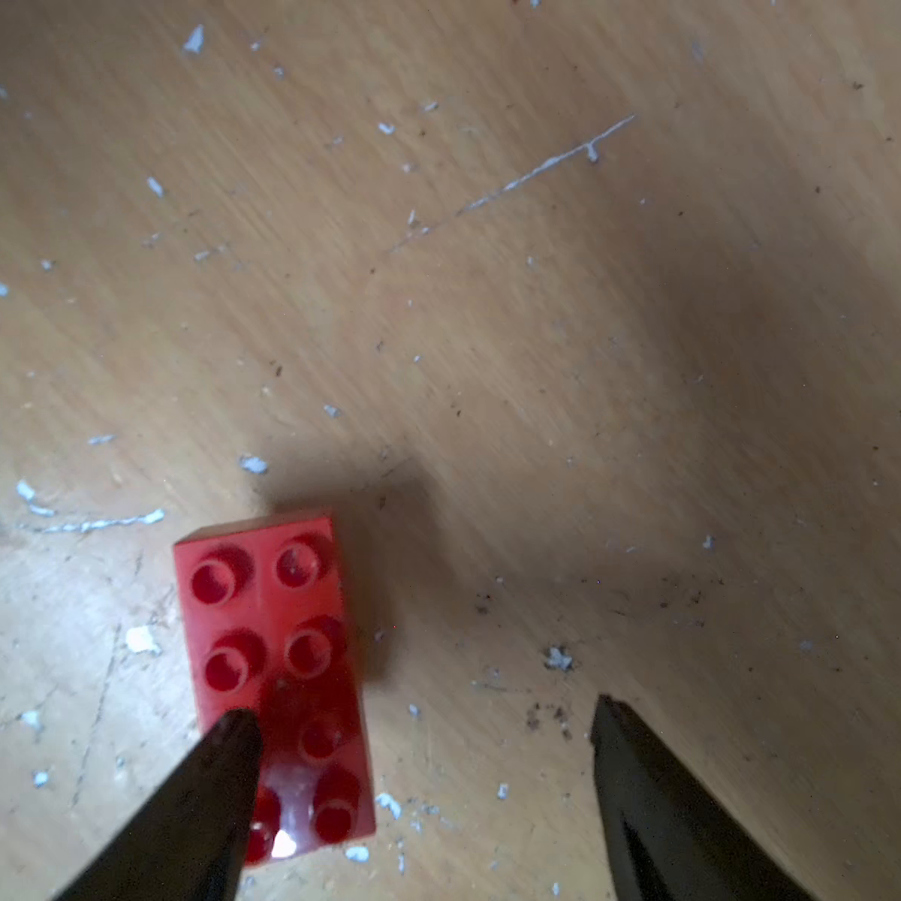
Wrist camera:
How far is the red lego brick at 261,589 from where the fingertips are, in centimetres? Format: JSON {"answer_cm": 3.9}
